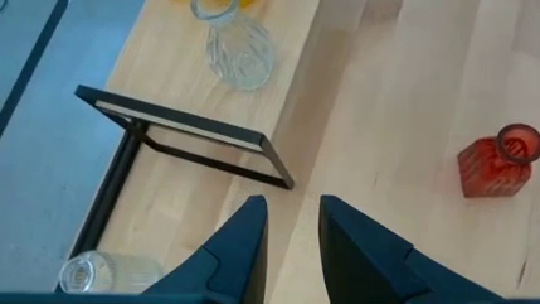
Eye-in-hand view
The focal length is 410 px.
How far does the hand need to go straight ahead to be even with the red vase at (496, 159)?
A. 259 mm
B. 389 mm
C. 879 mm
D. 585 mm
A
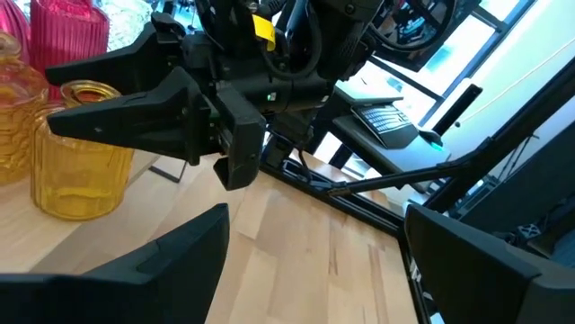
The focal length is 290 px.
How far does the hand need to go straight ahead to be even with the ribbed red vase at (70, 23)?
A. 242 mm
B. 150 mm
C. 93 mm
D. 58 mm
B
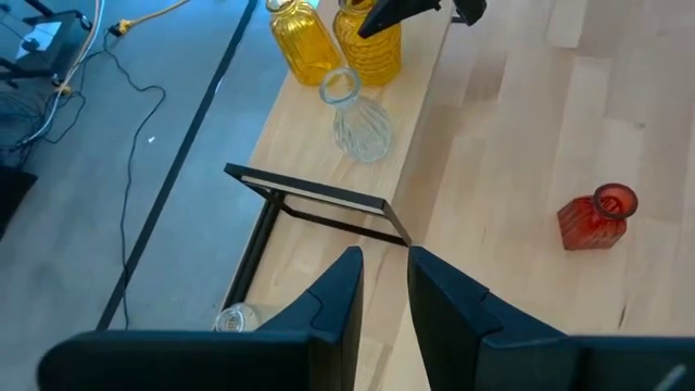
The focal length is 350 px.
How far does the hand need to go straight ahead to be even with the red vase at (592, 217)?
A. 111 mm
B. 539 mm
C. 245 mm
C
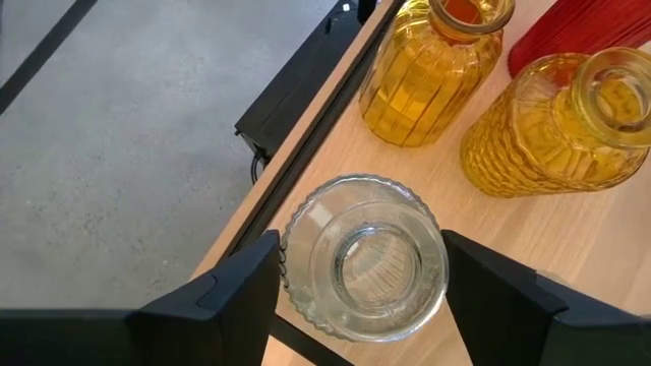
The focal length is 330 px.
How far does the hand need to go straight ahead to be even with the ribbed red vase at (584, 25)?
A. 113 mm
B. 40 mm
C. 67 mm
A
